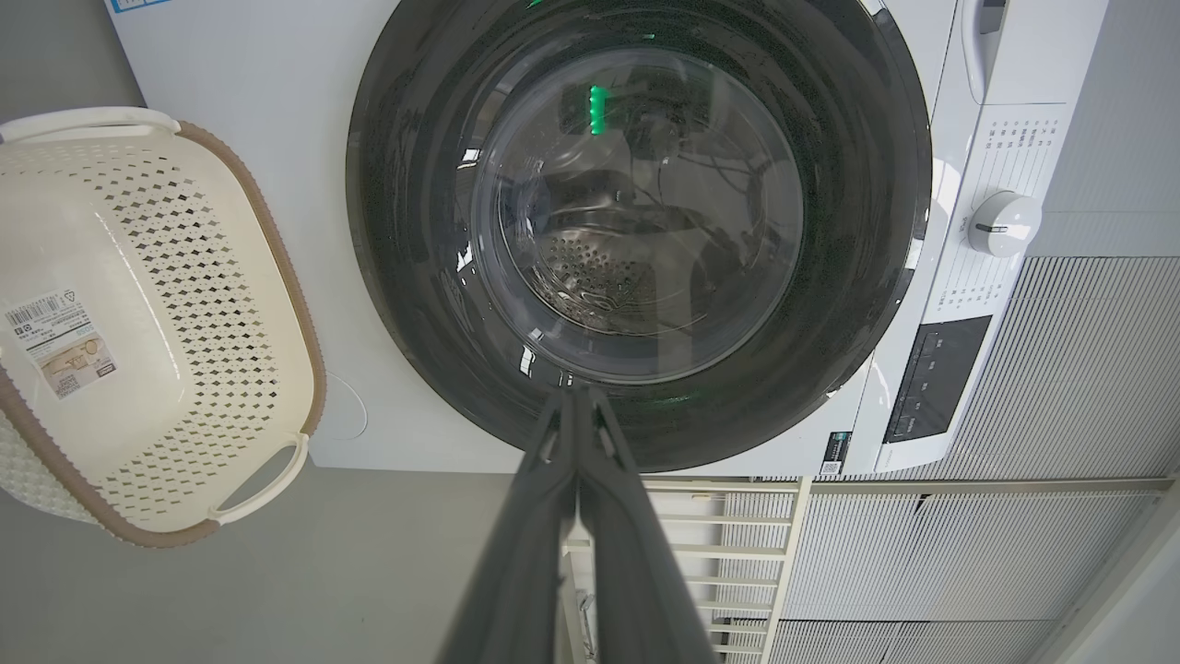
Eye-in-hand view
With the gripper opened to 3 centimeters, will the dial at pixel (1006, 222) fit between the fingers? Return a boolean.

false

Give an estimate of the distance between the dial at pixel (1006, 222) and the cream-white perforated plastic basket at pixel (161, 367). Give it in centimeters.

approx. 72.8 centimeters

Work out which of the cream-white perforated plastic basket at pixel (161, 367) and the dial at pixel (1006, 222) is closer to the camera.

the dial

